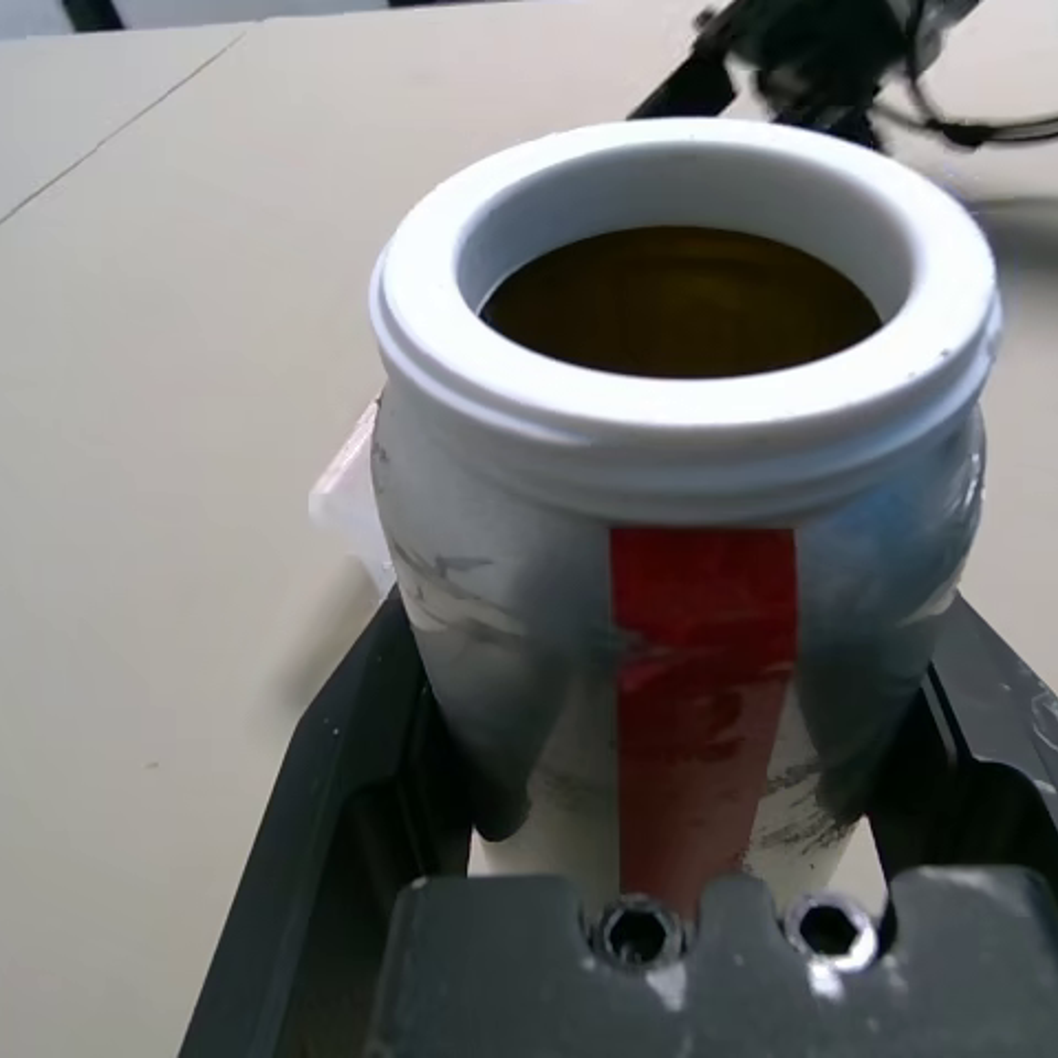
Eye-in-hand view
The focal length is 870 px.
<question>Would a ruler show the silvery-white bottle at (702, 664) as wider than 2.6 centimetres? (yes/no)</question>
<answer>yes</answer>
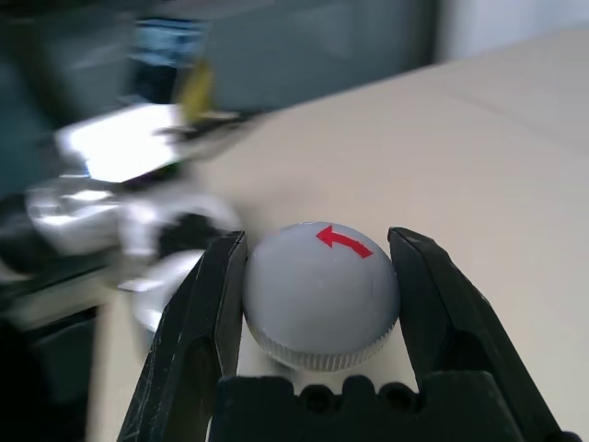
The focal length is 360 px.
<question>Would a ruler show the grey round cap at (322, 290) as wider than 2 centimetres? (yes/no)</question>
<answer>yes</answer>
